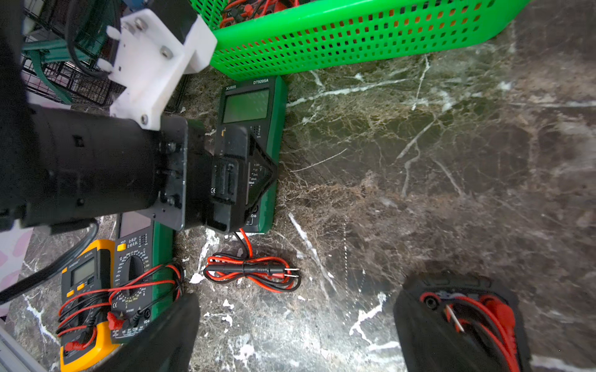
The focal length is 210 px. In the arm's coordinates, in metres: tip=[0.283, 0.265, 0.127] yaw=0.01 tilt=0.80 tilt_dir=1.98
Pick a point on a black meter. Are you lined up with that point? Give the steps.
Black meter: at (462, 284)
Going straight down, the gripper lands at: (342, 275)
Offset right in the picture ~ 0.086 m
Offset up in the picture ~ 0.002 m
Picture right, in the arm's axes = (cos(yaw), sin(yaw)) = (cos(0.01), sin(0.01)) = (1.000, 0.010)
Picture up, in the arm's axes = (-sin(yaw), cos(yaw)) = (-0.010, 1.000)
Move = offset right * picture right + offset up * picture up = 0.086 * (1.000, 0.010) + 0.002 * (-0.010, 1.000) = (0.086, 0.003) m
Target = tip + move = (0.283, 0.265) + (0.086, 0.003) = (0.369, 0.268) m
Length of the move = sqrt(0.086**2 + 0.003**2) = 0.086 m
Lined up (within 0.02 m)? 0.086 >= 0.02, so no
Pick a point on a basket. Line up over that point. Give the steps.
Basket: at (354, 42)
Going straight down, the gripper lands at: (342, 275)
Offset right in the picture ~ 0.030 m
Offset up in the picture ~ 0.194 m
Picture right, in the arm's axes = (cos(yaw), sin(yaw)) = (cos(0.01), sin(0.01)) = (1.000, 0.010)
Picture up, in the arm's axes = (-sin(yaw), cos(yaw)) = (-0.010, 1.000)
Move = offset right * picture right + offset up * picture up = 0.030 * (1.000, 0.010) + 0.194 * (-0.010, 1.000) = (0.028, 0.194) m
Target = tip + move = (0.283, 0.265) + (0.028, 0.194) = (0.311, 0.459) m
Length of the move = sqrt(0.028**2 + 0.194**2) = 0.196 m
Already lined up (within 0.02 m)? 0.196 >= 0.02, so no
